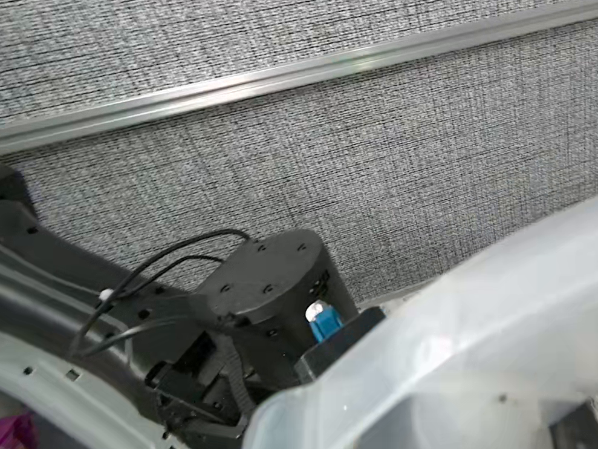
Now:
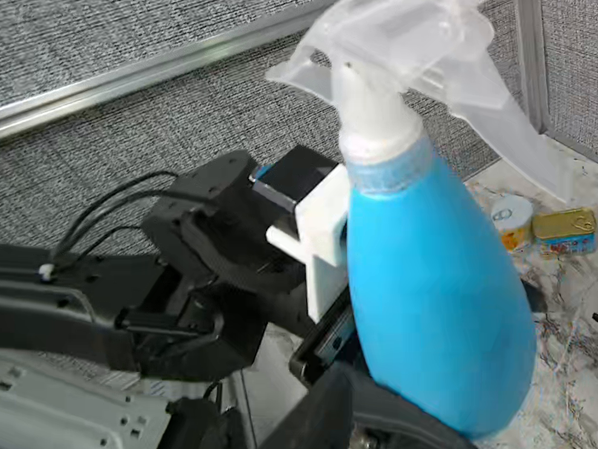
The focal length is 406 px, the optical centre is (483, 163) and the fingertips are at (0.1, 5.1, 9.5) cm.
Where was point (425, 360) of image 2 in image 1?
out of view
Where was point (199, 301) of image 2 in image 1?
[229, 386]
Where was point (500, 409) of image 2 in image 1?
out of view
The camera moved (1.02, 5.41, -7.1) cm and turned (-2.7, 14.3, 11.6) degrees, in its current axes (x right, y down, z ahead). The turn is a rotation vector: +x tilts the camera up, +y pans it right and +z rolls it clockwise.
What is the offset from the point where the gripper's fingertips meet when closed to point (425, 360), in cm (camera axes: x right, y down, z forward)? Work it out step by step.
In image 1: out of view, so can't triangulate
Estimated depth ≈ 17.3 cm
Right of the camera ≈ -2.5 cm
Down from the camera ≈ 7.8 cm
Offset = (right, down, depth) - fingertips = (-2.5, 7.8, 17.3) - (0.1, 5.1, 9.5) = (-2.6, 2.7, 7.8) cm
Would the fingertips close on that exact spot? no
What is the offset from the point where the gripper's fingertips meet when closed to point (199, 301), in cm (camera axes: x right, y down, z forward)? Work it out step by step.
In image 1: (229, 386)
Lens distortion: small
With the camera's turn undone = (229, 386) rotated by (2.7, -14.3, -11.6) degrees = (134, 468)
Parallax in y = 468 - 301 = 167 px
Pixels from centre = 468 - 163 = 305 px
Depth = (focal length · move down - pixels from centre · move ahead) / parallax = (406 · 5.41 - 305 · (-7.1)) / 167 = (2196.46 - (-2165.5)) / 167 = 4361.96 / 167 = 26.1 cm
Right of the camera ≈ -18.2 cm
Down from the camera ≈ 8.3 cm
Offset = (right, down, depth) - fingertips = (-18.2, 8.3, 26.1) - (0.1, 5.1, 9.5) = (-18.3, 3.2, 16.6) cm
Would the fingertips close on that exact spot? no
